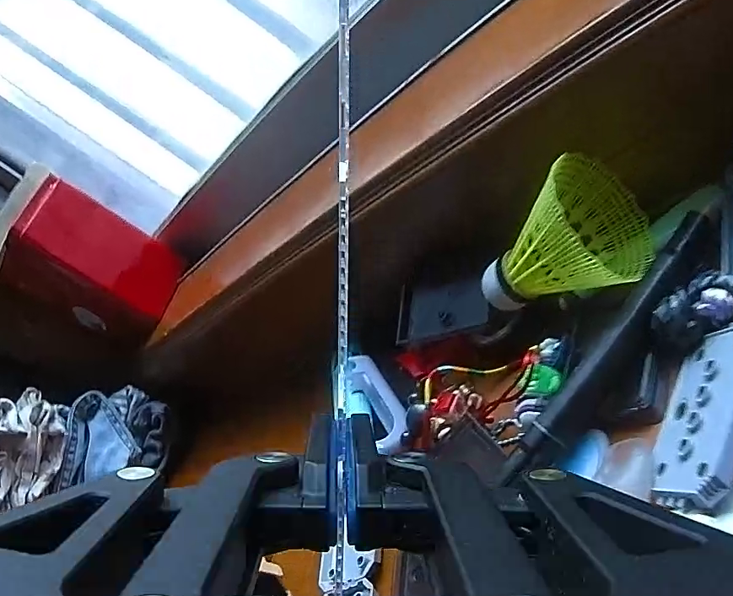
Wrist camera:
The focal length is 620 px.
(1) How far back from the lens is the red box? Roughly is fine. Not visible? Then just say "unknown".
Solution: 0.63m
